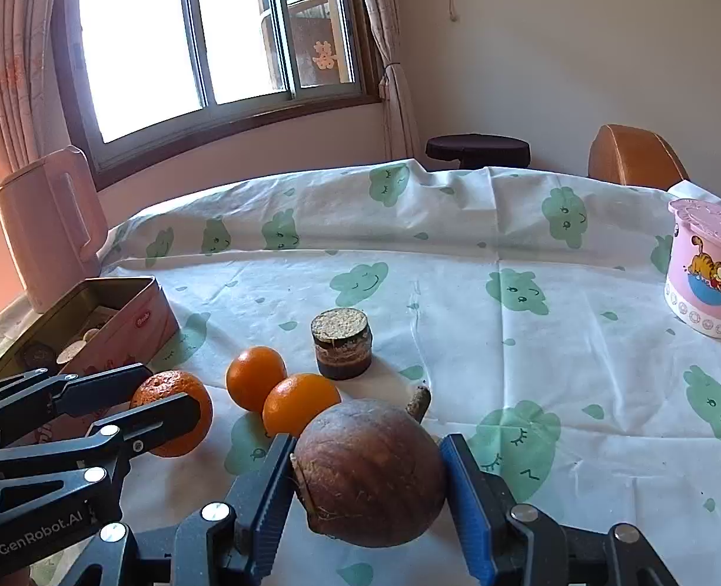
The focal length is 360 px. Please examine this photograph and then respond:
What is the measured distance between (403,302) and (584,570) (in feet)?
0.710

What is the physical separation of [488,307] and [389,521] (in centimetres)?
18.5

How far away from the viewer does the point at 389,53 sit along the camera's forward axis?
1.886m

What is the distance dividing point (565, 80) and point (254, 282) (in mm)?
2307

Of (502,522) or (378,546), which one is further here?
(378,546)

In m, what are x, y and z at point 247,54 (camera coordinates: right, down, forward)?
(-0.536, -1.175, 1.409)

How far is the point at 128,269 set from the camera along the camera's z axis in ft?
1.362

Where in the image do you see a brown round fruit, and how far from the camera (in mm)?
(372,473), 83 mm

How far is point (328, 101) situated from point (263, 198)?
1.665 meters

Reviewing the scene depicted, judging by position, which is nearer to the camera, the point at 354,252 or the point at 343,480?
the point at 343,480

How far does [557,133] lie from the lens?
6.142ft

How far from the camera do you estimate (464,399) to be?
0.570 ft

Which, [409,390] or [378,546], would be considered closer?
[378,546]

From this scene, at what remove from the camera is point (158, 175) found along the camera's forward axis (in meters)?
1.137

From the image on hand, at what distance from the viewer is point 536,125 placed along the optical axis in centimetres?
192.3

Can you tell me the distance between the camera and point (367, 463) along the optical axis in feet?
0.277

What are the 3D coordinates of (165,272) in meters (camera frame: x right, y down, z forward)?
(-0.229, -0.031, 0.382)

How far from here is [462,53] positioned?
75.52 inches
